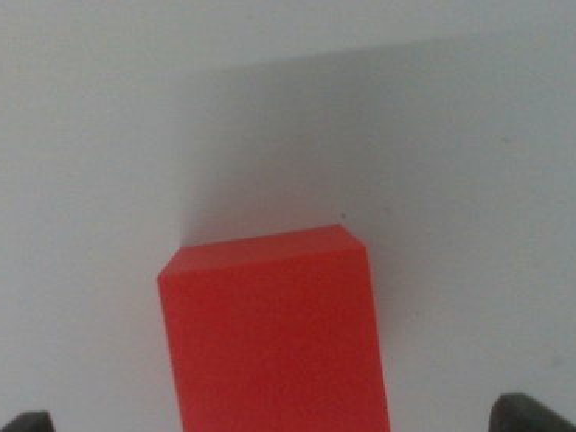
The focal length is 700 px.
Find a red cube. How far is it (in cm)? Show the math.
Location: (267, 296)
Edge pixels: (172, 363), (375, 335)
Size in pixels = sqrt((375 - 172)^2 + (363 - 335)^2) = 205 px
Actual size: about 4.7 cm
Depth = focal length * actual size / size in pixels = 700 * 4.7 / 205 = 16.0 cm
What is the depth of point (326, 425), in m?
0.164
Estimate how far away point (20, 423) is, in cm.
11.2
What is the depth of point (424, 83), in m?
0.207
